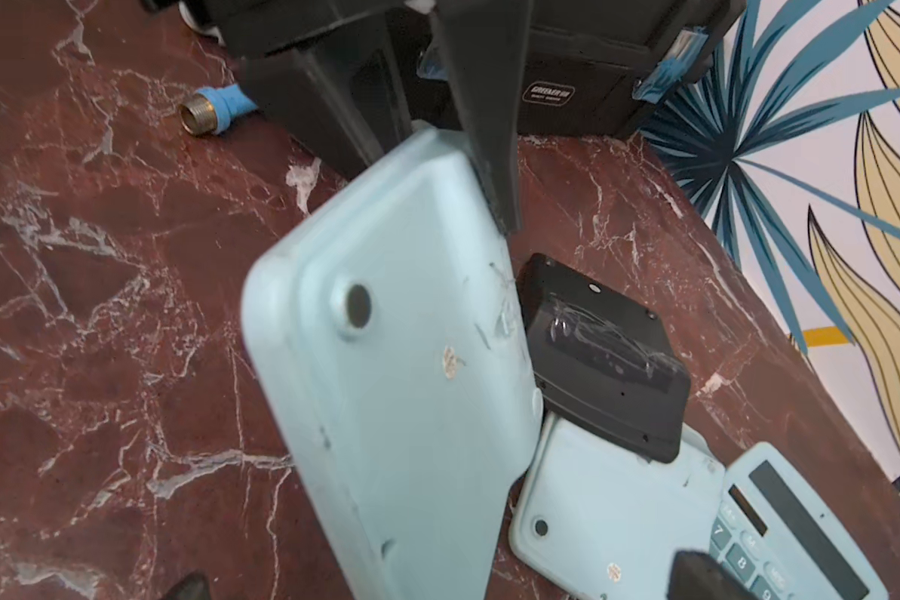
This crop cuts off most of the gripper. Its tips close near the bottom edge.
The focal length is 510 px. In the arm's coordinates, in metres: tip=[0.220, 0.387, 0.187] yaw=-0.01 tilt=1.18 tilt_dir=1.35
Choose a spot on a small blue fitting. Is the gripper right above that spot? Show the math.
Small blue fitting: at (212, 109)
Going straight down, the gripper lands at: (410, 594)
Error right in the image ≈ -0.098 m
Error up in the image ≈ 0.270 m
Image right, in the arm's axes = (cos(yaw), sin(yaw)) = (cos(-0.01), sin(-0.01)) = (1.000, -0.010)
Image up, in the arm's axes = (-sin(yaw), cos(yaw)) = (0.010, 1.000)
Move = error right × image right + error up × image up = -0.098 × (1.000, -0.010) + 0.270 × (0.010, 1.000) = (-0.095, 0.271) m
New position = tip + move = (0.220, 0.387) + (-0.095, 0.271) = (0.125, 0.658) m
Distance to move = √((-0.095)² + 0.271²) = 0.287 m
Lined up (within 0.02 m)? 0.287 ≥ 0.02, so no
